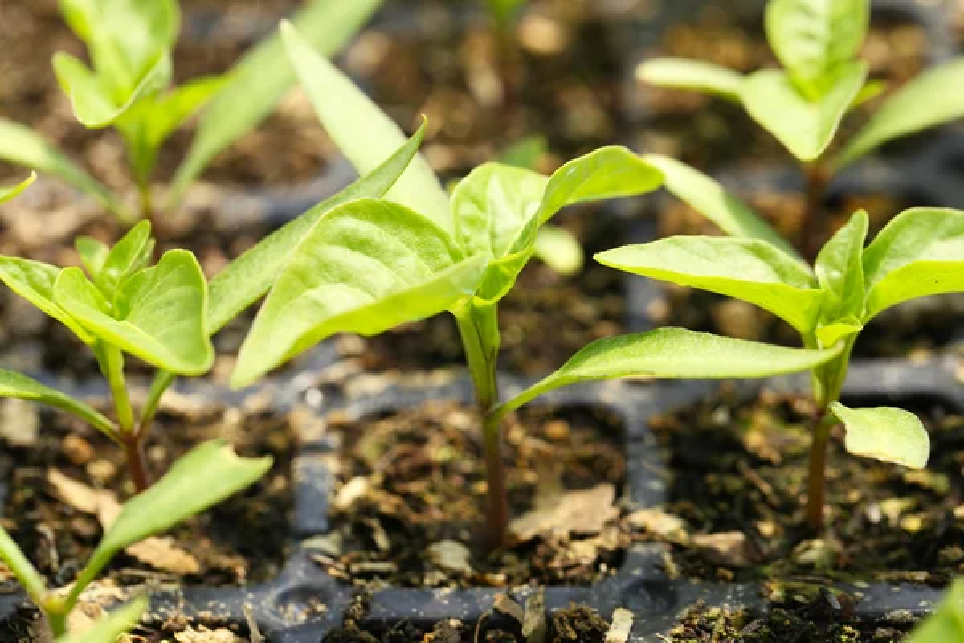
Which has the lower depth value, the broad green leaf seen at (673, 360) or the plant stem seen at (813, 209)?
broad green leaf
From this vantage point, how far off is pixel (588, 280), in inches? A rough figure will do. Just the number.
12
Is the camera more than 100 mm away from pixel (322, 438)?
Yes
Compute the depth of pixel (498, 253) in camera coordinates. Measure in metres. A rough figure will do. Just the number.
0.24
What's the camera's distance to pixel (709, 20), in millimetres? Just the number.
379
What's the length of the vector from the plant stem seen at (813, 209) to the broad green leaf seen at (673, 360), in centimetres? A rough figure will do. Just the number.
9
